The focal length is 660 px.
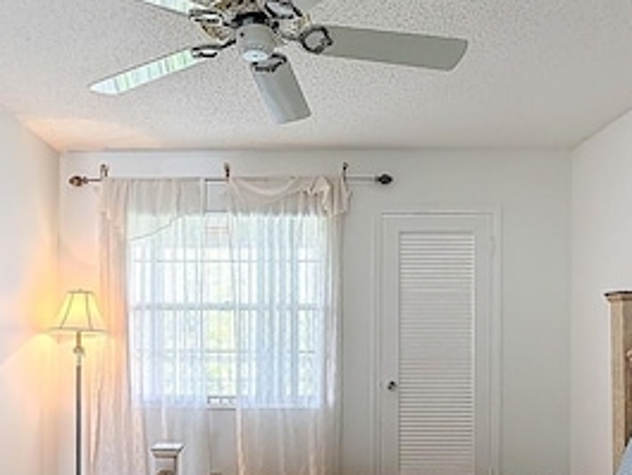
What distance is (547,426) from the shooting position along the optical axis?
4224 mm

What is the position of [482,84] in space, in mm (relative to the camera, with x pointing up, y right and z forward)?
(698, 786, 3349)

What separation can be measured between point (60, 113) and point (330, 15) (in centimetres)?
182

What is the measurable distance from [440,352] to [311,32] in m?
2.84

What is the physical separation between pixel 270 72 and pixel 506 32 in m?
1.18

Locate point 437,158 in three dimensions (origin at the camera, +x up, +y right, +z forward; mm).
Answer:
(475, 775, 4464)

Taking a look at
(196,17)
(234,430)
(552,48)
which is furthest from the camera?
(234,430)

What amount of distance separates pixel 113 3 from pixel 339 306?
235cm

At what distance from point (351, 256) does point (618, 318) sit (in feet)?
5.71

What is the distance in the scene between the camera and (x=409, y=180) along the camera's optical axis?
4.44 m

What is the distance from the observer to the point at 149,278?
4.27 meters

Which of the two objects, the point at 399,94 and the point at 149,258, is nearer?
the point at 399,94

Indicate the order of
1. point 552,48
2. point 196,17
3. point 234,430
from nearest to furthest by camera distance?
point 196,17, point 552,48, point 234,430

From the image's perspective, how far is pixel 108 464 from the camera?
4.07m

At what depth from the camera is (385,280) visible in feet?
14.3

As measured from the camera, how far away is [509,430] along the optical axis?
4.22m

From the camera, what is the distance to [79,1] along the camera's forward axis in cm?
247

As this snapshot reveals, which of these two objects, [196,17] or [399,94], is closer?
[196,17]

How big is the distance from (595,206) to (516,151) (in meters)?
0.64

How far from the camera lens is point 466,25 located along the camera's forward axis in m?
2.72

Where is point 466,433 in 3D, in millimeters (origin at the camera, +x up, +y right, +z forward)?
(-1288, 969, 4223)

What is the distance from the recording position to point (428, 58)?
6.80 feet

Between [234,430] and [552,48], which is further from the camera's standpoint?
[234,430]
